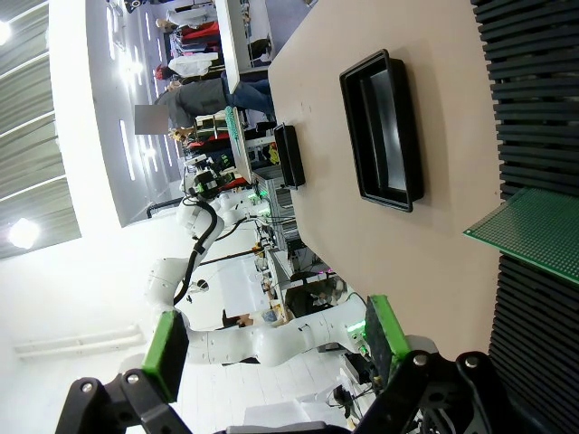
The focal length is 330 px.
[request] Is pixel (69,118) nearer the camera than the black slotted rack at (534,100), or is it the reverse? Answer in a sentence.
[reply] That would be the black slotted rack at (534,100).
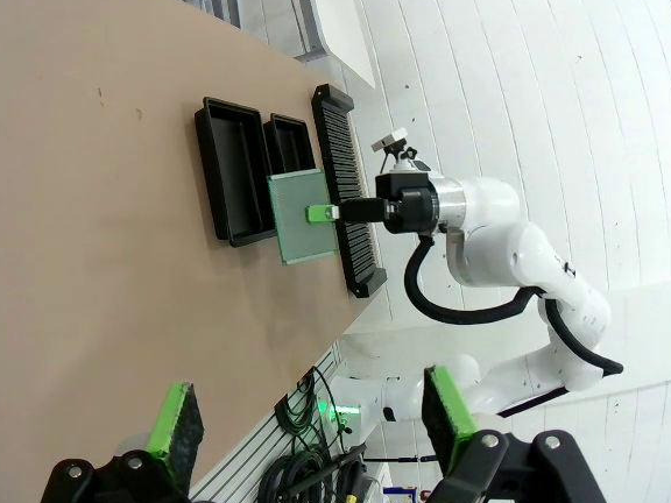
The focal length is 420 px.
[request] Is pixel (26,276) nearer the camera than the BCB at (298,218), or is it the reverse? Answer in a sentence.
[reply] That would be pixel (26,276).
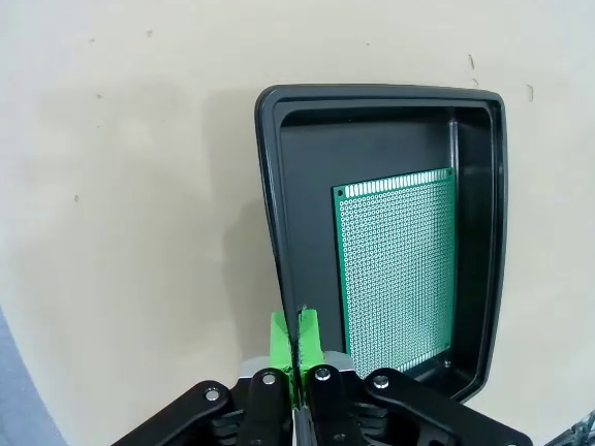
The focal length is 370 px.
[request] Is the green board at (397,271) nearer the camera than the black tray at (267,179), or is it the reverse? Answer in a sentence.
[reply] That would be the black tray.
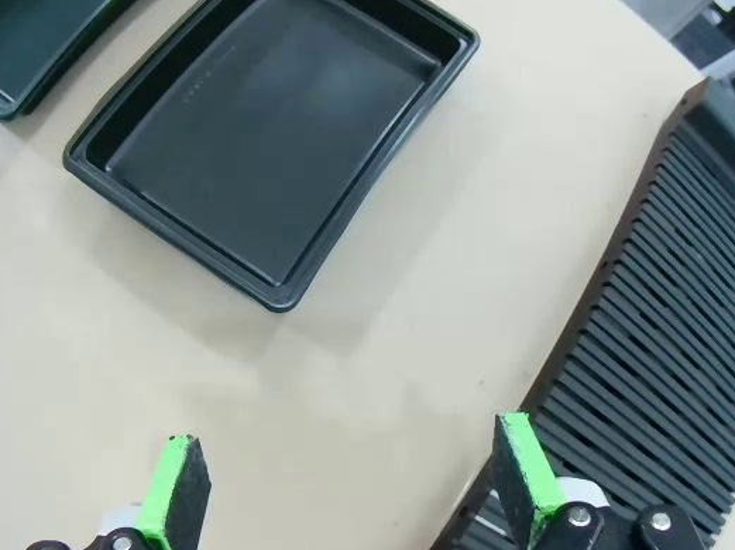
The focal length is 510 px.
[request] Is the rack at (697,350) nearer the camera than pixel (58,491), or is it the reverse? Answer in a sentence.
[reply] That would be pixel (58,491).
